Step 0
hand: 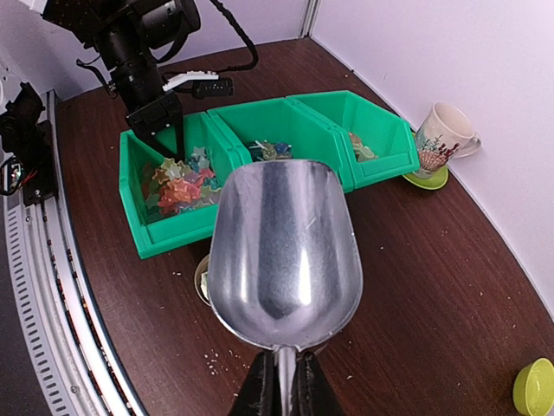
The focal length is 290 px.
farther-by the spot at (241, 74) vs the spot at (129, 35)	35.6 centimetres
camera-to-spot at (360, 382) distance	33.8 centimetres
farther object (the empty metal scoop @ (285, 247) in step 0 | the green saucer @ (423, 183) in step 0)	the green saucer
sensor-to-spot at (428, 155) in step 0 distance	48.8 centimetres
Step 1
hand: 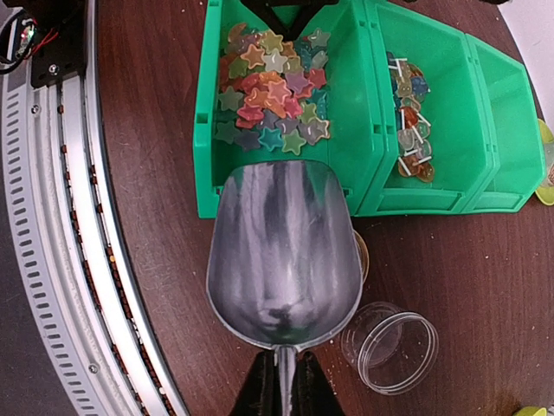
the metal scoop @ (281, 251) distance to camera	9.4 centimetres
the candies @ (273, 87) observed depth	23.6 centimetres
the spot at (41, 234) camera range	22.5 centimetres
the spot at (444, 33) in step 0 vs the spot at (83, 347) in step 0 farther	the spot at (444, 33) in step 0
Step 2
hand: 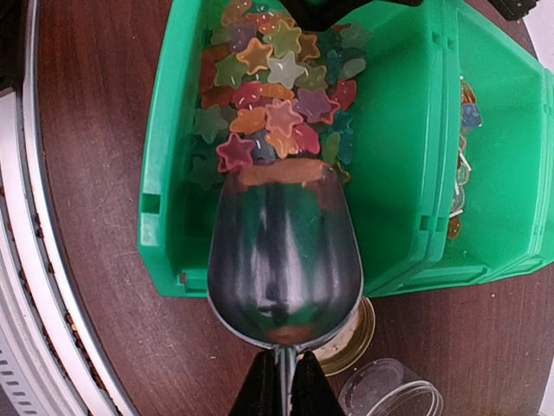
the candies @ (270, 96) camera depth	14.9 centimetres
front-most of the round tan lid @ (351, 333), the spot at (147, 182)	the spot at (147, 182)
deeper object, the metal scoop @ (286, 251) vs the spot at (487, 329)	the spot at (487, 329)
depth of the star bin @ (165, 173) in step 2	9.4 centimetres
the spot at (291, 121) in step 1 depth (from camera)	24.5 centimetres
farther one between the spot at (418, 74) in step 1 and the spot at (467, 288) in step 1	the spot at (467, 288) in step 1
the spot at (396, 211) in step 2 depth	13.3 centimetres
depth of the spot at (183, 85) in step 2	9.3 centimetres
